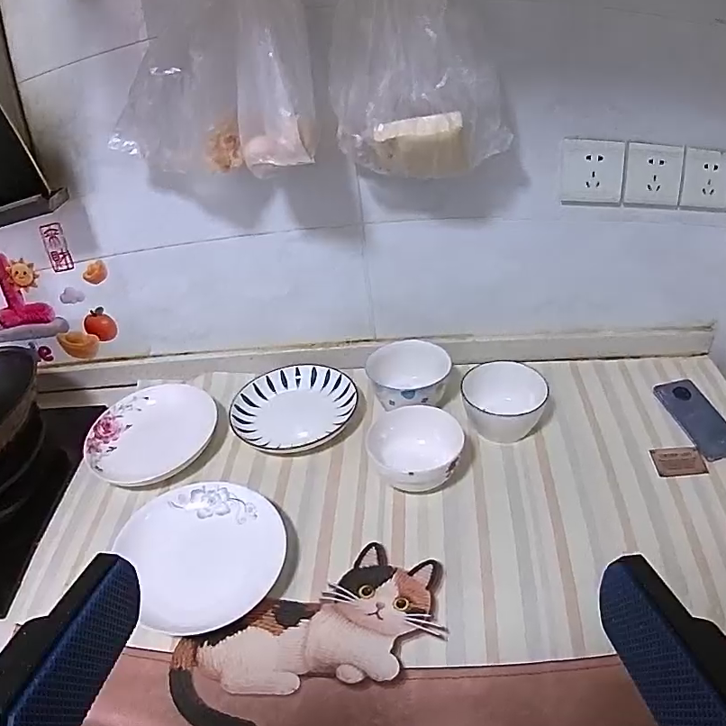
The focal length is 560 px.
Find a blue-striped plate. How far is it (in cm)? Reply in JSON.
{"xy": [292, 408], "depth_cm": 78.2}
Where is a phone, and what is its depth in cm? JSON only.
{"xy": [699, 420], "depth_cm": 66.7}
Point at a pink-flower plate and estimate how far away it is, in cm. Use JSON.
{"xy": [150, 432], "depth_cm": 77.1}
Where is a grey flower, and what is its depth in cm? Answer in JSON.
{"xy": [199, 557], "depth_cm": 59.0}
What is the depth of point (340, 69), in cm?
53.7
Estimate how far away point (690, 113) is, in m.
0.558
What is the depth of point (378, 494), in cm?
64.7
